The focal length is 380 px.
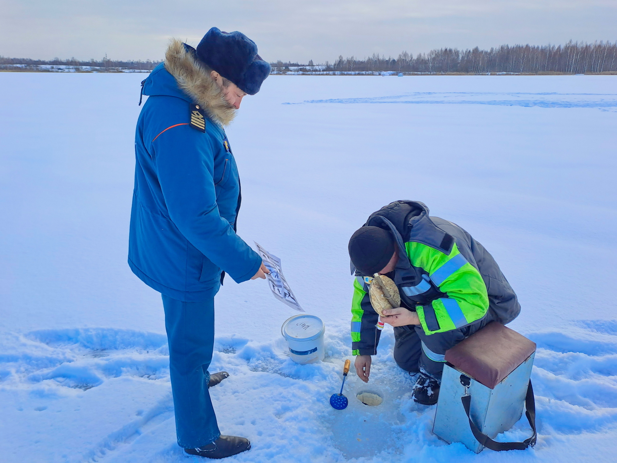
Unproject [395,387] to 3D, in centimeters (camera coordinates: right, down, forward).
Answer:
(46, 83, 205)

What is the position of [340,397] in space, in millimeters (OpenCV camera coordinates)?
(158, 828, 1908)

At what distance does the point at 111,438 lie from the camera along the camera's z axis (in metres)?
1.75

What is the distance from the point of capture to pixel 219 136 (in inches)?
55.1

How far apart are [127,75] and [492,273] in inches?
1326

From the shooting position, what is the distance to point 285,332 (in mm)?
2148

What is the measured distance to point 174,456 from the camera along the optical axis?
1650 millimetres

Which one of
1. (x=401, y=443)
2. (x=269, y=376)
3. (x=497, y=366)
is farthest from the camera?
(x=269, y=376)

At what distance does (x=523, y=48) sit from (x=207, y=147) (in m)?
54.0

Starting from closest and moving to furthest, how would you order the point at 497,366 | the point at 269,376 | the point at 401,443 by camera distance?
the point at 497,366 → the point at 401,443 → the point at 269,376

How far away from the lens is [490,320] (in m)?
1.78

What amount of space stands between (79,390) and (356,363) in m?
1.46

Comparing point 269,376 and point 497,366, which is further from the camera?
point 269,376

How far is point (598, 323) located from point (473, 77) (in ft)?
88.8

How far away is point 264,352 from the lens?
228cm

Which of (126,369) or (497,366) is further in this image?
(126,369)

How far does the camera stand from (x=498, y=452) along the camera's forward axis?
5.19 ft

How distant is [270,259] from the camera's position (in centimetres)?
174

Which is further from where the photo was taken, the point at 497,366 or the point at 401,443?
the point at 401,443

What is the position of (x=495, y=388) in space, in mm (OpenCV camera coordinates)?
(719, 603, 1474)

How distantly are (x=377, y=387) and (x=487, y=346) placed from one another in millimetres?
710

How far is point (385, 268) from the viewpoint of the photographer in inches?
63.8

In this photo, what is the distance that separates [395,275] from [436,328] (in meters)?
0.27
